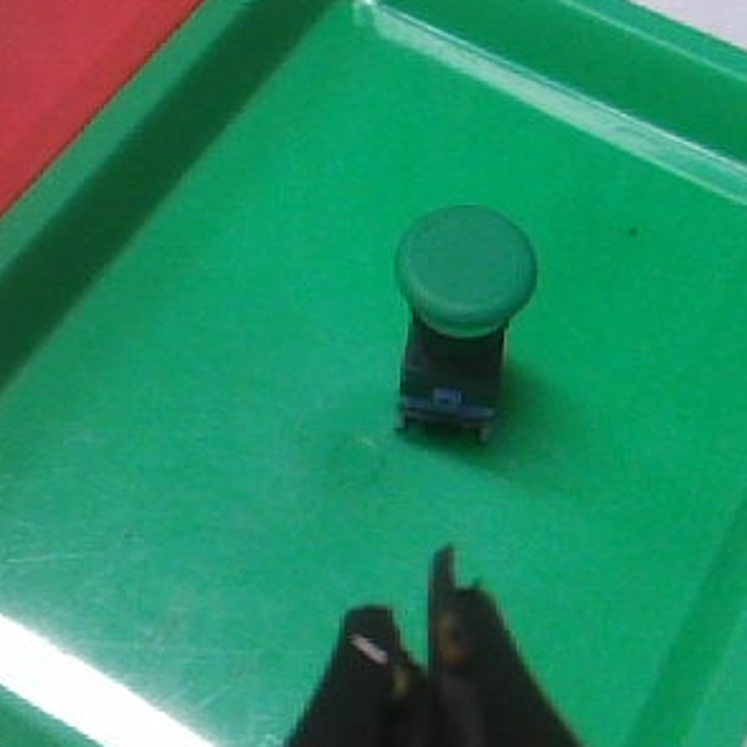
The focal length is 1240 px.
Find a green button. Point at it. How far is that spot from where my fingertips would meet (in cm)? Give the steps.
Where the fingertips would meet: pixel (432, 700), depth ≈ 11.7 cm
Green button: pixel (467, 267), depth ≈ 32.6 cm
Ahead = object depth - fingertip depth = 32.6 - 11.7 = 20.9 cm
Right of the fingertips ≈ 1.5 cm
Down from the fingertips ≈ -5.6 cm
Distance = √(ahead² + right² + down²) = √(20.9² + 1.5² + (-5.6)²) = 21.7 cm
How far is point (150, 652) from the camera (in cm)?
34.6
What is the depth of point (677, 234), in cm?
42.6
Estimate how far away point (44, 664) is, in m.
0.343
